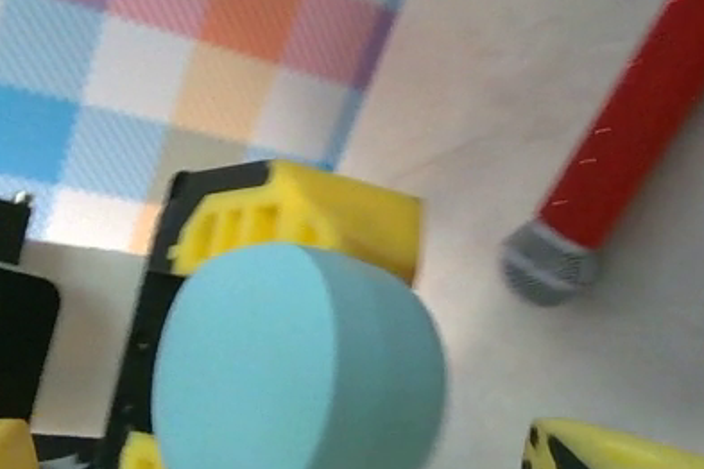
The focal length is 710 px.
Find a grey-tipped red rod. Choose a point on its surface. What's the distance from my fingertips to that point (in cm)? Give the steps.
Where the fingertips would meet: at (278, 455), depth ≈ 9.3 cm
Grey-tipped red rod: at (652, 99), depth ≈ 36.1 cm
Ahead = object depth - fingertip depth = 36.1 - 9.3 = 26.8 cm
Right of the fingertips ≈ 19.7 cm
Down from the fingertips ≈ -8.2 cm
Distance = √(ahead² + right² + down²) = √(26.8² + 19.7² + (-8.2)²) = 34.3 cm
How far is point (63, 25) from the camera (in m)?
0.63
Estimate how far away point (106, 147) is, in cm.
68.8
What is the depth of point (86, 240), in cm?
72.2
